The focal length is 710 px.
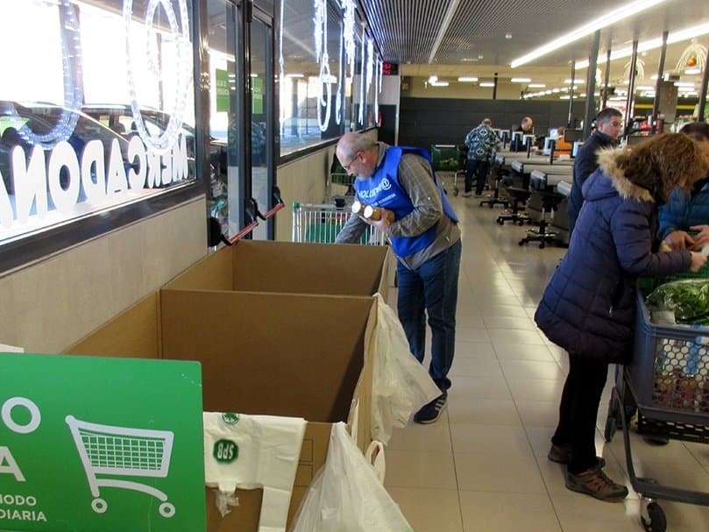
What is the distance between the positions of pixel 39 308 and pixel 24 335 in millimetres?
93

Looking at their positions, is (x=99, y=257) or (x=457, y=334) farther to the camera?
(x=457, y=334)

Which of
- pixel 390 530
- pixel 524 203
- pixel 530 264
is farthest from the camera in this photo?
pixel 524 203

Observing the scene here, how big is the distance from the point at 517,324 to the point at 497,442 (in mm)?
2236

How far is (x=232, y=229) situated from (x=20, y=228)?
2.72m

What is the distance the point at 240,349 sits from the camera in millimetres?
2482

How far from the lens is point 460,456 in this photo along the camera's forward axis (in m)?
3.43

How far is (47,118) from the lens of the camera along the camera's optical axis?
1801 millimetres

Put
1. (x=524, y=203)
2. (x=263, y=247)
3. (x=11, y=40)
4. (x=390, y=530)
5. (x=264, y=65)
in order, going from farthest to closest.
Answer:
(x=524, y=203), (x=264, y=65), (x=263, y=247), (x=11, y=40), (x=390, y=530)

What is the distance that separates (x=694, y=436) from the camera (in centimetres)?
277

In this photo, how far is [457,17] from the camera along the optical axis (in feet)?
40.8

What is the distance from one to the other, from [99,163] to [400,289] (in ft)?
6.87

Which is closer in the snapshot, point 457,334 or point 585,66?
point 457,334

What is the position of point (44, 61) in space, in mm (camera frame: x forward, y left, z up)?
(1806, 775, 508)

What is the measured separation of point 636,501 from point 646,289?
938 millimetres

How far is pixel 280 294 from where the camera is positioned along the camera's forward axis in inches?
95.8

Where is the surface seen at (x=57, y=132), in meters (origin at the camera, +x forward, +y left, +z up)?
(1.84, 0.76, 0.34)

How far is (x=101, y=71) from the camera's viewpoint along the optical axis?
6.95 ft

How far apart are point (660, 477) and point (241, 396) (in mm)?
2042

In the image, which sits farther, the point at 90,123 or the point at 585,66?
the point at 585,66

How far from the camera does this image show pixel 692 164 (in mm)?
2675

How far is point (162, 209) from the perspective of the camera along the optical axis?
8.52ft

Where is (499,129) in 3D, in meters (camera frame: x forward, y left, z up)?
(22.72, -4.55, 4.28)
